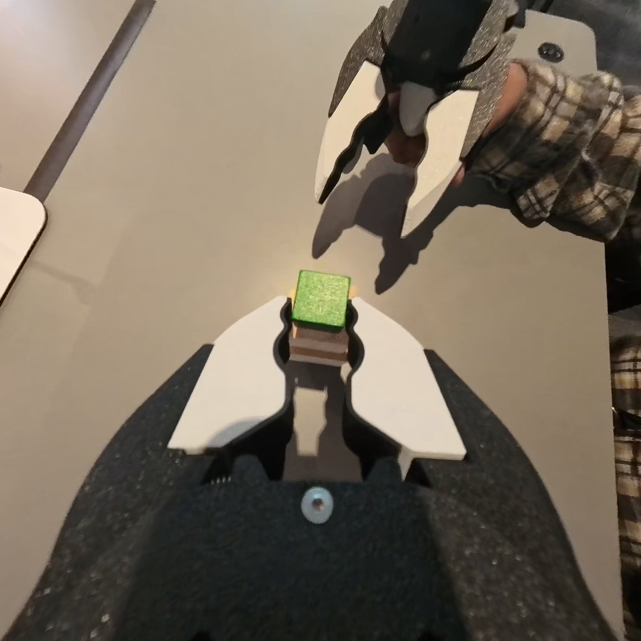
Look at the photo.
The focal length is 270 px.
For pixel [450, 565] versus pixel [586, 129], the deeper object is pixel [586, 129].
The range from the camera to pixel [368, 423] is 6.8 cm.
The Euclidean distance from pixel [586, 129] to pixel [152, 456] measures 36.7 cm.
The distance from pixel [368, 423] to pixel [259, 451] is 2.9 cm.
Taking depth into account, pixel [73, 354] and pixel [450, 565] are 30.6 cm apart.
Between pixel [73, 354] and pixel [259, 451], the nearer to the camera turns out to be pixel [259, 451].
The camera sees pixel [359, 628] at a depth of 3.7 cm.
